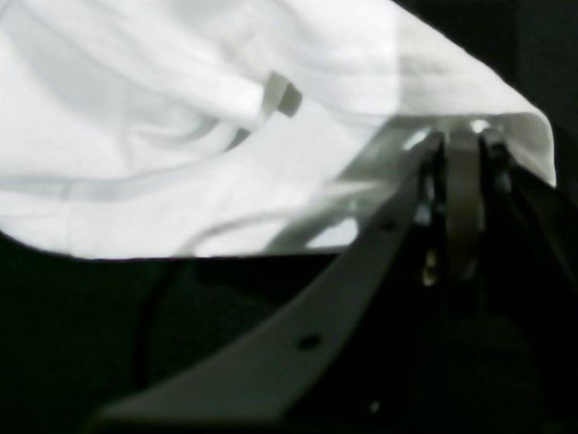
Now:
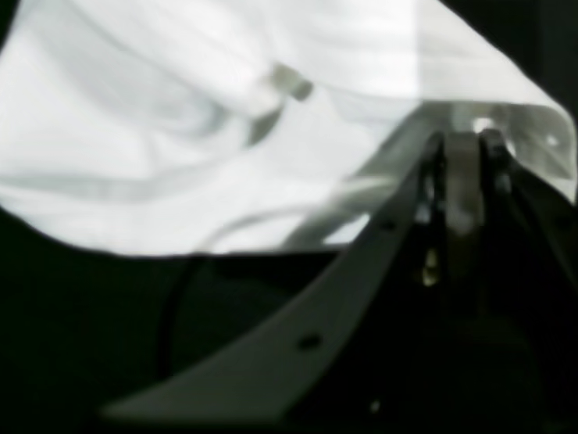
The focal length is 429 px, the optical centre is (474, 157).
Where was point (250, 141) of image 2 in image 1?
[230, 145]
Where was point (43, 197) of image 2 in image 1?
[13, 203]
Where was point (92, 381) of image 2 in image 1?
[66, 389]
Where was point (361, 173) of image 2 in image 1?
[342, 178]
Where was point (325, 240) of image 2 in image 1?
[308, 243]
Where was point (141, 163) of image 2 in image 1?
[118, 164]
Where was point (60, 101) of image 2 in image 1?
[30, 105]
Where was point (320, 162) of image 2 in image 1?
[298, 165]
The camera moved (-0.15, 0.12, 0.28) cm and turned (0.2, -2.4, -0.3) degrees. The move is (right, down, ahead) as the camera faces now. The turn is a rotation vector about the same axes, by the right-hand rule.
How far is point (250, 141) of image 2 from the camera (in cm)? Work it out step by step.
Same point in image 1: (230, 145)
Lens distortion: small
With the camera's turn undone = (230, 145) rotated by (-0.2, 2.4, 0.3) degrees = (253, 146)
Disparity in y = 146 - 141 = 5 px, too small to triangulate
Estimated depth ≈ 12.1 cm
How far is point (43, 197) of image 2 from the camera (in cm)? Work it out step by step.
Same point in image 1: (13, 203)
Lens distortion: too large to triangulate
Estimated depth ≈ 11.1 cm
